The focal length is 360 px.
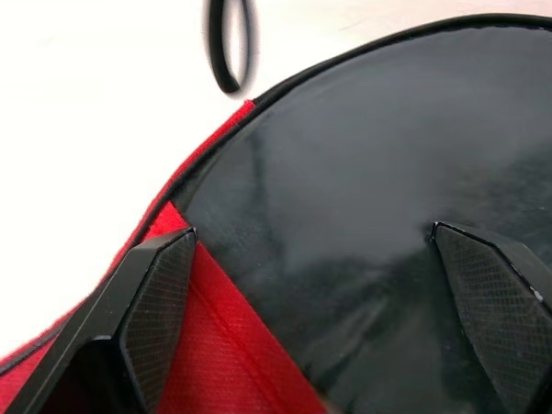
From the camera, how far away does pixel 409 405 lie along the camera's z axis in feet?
0.273

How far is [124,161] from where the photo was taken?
135mm

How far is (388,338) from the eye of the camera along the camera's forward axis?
0.298ft

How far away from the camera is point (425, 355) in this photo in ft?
0.292

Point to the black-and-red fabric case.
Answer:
[371,208]

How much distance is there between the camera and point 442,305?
0.095 m

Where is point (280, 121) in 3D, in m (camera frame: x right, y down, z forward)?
(0.002, -0.028, 0.120)

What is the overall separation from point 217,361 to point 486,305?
0.062 m

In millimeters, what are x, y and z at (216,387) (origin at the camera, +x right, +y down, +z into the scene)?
(-14, 42, 83)

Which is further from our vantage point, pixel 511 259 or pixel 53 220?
pixel 53 220

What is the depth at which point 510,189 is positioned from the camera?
0.108 meters

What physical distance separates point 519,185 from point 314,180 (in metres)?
0.062

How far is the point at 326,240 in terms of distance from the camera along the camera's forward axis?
102 millimetres

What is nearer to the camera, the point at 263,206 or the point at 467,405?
the point at 467,405

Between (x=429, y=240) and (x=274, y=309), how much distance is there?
48 millimetres

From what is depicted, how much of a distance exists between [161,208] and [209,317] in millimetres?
36

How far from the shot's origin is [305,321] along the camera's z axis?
0.303ft

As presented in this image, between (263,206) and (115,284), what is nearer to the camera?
(115,284)
